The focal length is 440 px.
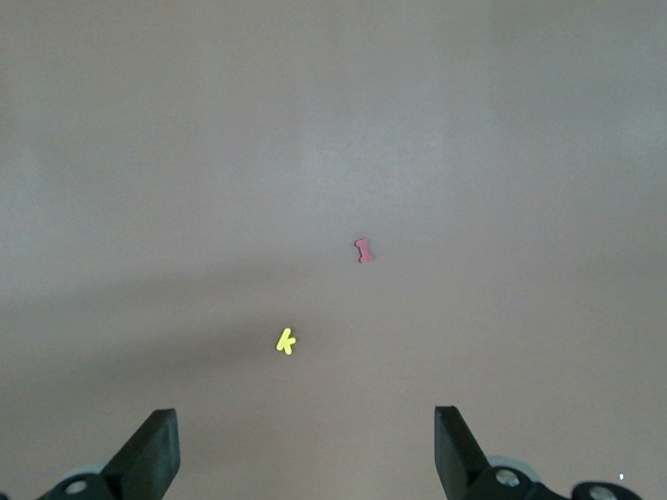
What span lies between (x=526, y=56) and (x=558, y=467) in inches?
23.99

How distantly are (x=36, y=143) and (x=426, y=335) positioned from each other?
57.6cm

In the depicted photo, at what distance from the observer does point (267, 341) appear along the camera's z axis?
603mm

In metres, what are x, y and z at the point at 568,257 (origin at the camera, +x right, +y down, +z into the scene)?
(0.341, 0.011, 0.627)

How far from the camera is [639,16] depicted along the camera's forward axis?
0.60 meters

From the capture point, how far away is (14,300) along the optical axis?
1.867 feet

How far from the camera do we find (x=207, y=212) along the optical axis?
0.58 m

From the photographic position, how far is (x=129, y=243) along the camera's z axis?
0.57 metres

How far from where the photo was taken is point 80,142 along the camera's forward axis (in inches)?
21.95

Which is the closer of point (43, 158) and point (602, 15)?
point (43, 158)

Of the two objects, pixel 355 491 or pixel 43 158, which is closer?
pixel 43 158

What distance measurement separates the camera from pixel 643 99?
0.61m

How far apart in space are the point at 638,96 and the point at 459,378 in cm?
47.7

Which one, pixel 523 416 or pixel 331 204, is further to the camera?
pixel 523 416

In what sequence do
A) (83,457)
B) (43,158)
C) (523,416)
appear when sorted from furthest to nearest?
(523,416), (83,457), (43,158)

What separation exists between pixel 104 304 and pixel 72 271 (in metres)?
0.06

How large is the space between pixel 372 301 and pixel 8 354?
493mm

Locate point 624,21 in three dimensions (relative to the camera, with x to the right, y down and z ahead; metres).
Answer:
(0.404, -0.317, 0.601)

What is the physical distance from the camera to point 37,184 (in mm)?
558

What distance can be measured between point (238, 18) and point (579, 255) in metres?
0.57

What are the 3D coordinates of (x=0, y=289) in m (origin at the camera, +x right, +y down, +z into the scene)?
(-0.435, 0.052, 0.567)

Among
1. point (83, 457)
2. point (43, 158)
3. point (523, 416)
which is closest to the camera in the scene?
point (43, 158)

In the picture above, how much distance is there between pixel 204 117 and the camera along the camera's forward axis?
56.7cm
